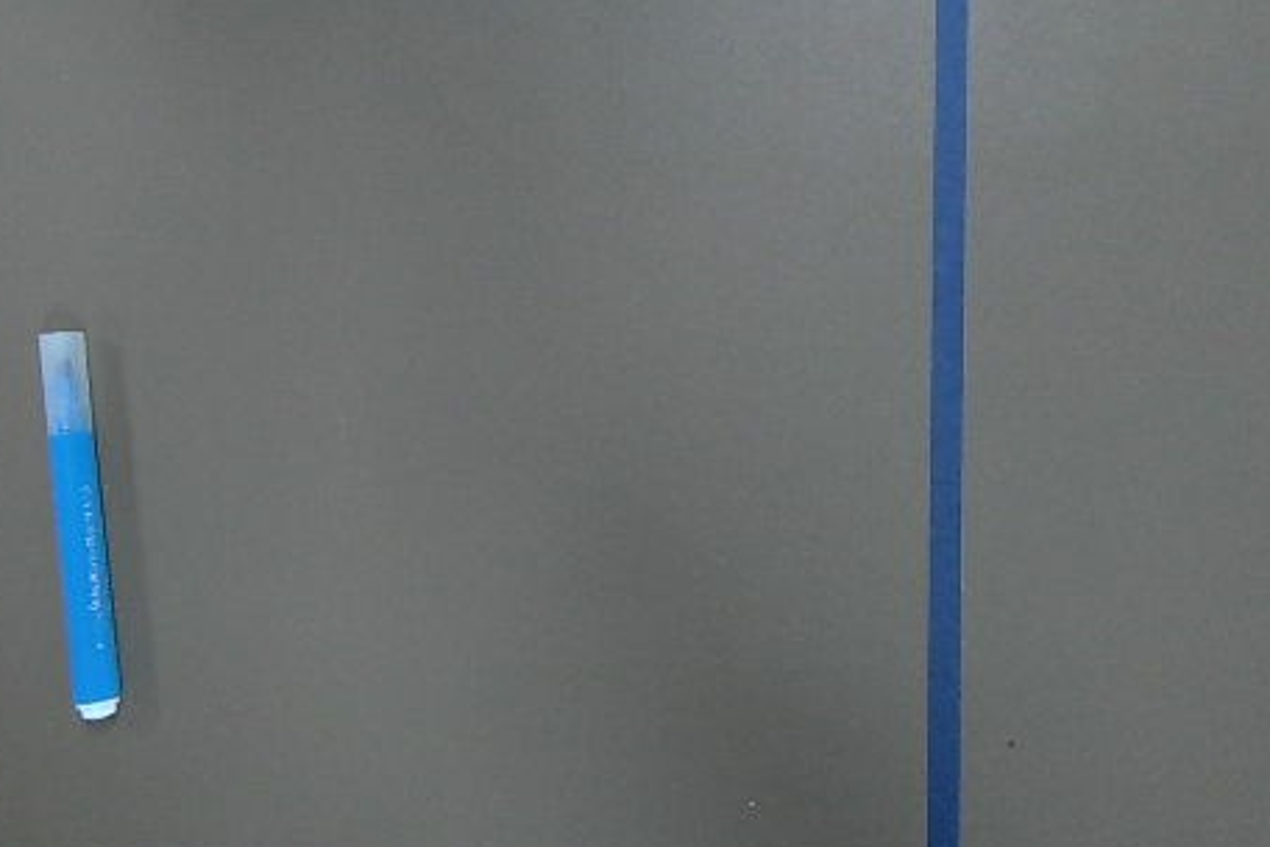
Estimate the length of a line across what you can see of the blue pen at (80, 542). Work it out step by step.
True size ≈ 13.2 cm
Endpoints: (59, 334), (99, 716)
Size in pixels = √((99 - 59)² + (716 - 334)²) = 384 px
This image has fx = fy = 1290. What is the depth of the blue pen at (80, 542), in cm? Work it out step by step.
Depth = focal length · true size / size in pixels = 1290 · 13.2 / 384 = 44.3 cm
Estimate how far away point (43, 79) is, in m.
0.458
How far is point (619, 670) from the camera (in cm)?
42.8
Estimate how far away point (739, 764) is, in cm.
42.2
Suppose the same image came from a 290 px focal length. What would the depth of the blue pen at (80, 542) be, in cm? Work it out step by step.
Depth = focal length · true size / size in pixels = 290 · 13.2 / 384 = 10.0 cm
